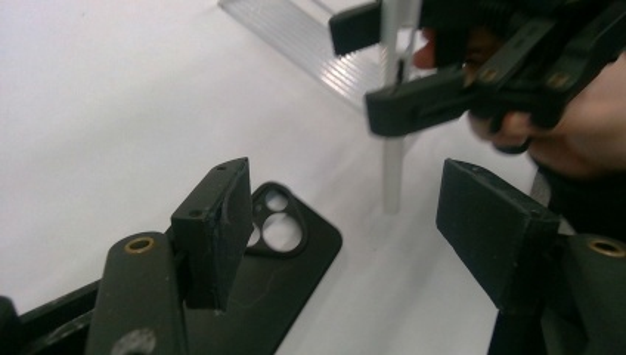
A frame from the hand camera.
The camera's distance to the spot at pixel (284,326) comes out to 19.9 centimeters.
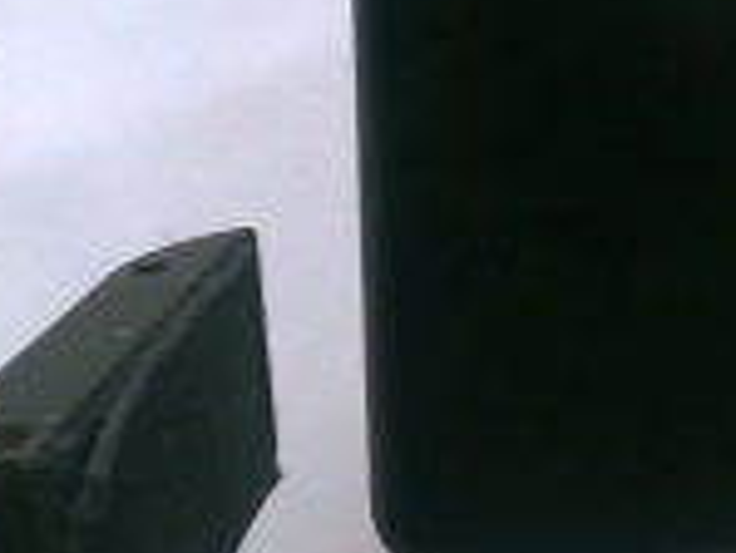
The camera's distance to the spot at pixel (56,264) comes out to 22.0 centimeters.
